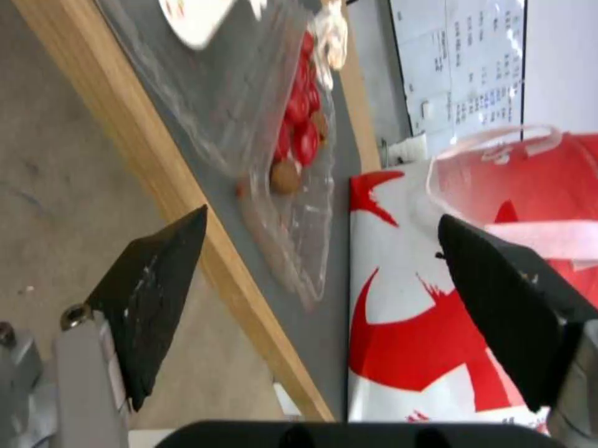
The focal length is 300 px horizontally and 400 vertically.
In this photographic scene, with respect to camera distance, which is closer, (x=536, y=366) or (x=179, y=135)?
(x=536, y=366)

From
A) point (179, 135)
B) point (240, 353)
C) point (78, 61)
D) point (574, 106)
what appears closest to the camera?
point (78, 61)

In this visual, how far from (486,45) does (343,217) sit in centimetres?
302.4

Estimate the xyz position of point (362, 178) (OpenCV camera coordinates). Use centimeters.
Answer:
(10.1, -5.7, 47.3)

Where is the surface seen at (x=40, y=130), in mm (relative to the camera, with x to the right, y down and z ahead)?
(-649, -182, 761)

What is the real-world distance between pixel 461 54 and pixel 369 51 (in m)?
0.872

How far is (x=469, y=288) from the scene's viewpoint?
0.106 metres

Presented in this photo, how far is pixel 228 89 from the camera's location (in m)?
0.193

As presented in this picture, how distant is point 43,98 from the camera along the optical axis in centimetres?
78.0

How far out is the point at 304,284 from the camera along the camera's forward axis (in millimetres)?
207

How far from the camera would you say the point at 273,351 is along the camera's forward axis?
23.2 cm

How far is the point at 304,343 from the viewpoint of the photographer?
26.6 cm

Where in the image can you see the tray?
(275,136)

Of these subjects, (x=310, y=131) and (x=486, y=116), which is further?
(x=486, y=116)

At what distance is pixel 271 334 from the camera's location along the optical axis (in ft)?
0.723

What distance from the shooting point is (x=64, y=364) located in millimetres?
63

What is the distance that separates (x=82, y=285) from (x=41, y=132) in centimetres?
31.0

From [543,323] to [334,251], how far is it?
0.956ft
